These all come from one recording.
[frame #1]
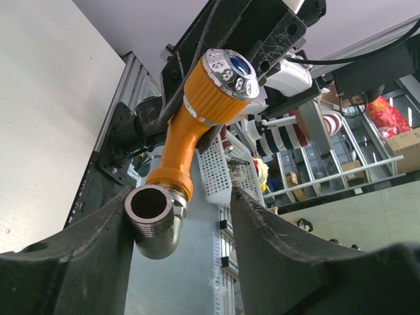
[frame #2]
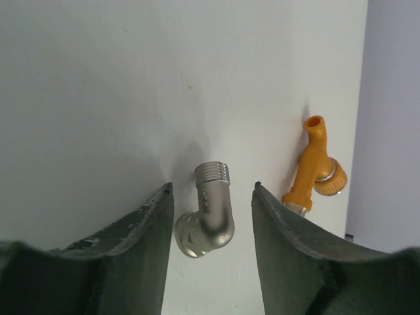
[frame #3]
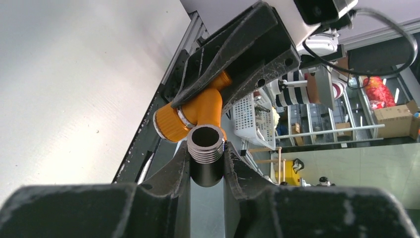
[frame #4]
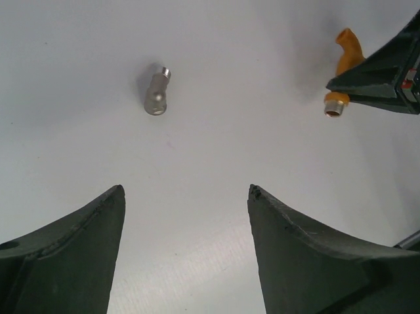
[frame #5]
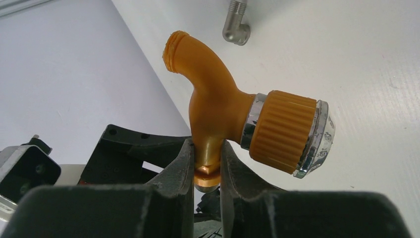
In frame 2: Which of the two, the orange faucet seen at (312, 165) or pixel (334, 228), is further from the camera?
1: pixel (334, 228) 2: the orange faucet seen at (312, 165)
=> 1
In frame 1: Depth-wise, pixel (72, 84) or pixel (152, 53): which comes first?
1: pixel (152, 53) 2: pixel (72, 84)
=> 2
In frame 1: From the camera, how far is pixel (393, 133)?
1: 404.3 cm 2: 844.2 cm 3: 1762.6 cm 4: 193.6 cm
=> 1
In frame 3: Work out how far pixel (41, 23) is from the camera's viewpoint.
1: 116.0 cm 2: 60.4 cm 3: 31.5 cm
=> 3
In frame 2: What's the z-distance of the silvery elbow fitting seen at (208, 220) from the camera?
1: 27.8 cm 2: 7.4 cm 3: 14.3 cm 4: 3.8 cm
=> 3
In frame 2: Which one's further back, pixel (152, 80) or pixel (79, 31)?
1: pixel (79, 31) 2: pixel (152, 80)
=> 2
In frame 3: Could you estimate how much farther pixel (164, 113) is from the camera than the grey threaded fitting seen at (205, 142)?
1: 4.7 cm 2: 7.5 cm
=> 2
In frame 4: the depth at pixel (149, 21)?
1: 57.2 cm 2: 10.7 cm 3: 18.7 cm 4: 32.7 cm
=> 4
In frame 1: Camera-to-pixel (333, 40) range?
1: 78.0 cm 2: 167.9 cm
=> 1
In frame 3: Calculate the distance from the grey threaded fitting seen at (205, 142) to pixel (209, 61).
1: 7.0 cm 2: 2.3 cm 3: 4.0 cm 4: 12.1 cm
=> 4
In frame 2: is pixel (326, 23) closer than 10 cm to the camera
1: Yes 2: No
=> 2
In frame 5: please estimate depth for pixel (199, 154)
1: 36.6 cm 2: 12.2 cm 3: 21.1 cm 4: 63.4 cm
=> 2
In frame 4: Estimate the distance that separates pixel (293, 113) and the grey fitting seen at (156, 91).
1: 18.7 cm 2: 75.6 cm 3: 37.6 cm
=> 1
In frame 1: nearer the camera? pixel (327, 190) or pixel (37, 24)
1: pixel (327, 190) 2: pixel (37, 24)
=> 2
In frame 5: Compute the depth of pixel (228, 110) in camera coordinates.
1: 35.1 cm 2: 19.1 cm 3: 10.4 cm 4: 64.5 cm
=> 3
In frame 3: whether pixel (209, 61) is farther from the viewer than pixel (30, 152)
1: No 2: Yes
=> 1
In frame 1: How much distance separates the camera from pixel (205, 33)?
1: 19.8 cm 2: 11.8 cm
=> 1
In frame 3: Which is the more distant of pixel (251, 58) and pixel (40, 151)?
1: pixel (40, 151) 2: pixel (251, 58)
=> 1
